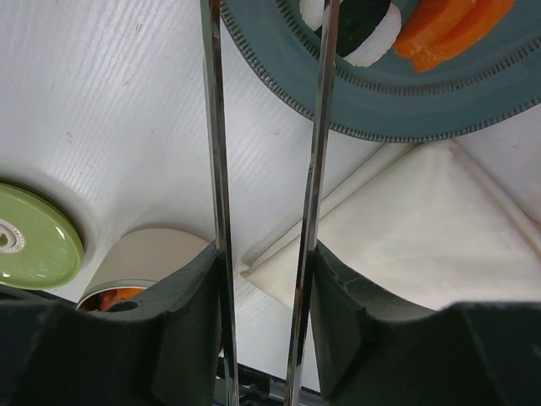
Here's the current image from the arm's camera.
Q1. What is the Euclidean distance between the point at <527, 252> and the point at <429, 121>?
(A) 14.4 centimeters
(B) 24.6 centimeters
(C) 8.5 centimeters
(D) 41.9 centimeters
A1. A

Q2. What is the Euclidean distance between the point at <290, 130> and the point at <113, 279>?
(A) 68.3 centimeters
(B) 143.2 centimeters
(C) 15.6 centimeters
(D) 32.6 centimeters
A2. C

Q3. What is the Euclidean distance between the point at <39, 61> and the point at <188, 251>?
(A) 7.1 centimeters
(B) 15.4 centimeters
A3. B

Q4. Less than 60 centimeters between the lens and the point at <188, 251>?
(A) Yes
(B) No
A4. A

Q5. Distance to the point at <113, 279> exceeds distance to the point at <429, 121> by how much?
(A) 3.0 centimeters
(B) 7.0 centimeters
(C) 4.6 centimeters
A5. A

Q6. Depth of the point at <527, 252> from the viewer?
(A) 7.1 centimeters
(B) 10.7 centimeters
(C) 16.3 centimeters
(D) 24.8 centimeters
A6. D

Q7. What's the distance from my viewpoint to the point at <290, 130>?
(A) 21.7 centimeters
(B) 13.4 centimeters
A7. A

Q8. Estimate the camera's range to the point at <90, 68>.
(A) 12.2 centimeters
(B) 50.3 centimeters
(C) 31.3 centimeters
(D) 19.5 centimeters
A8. D

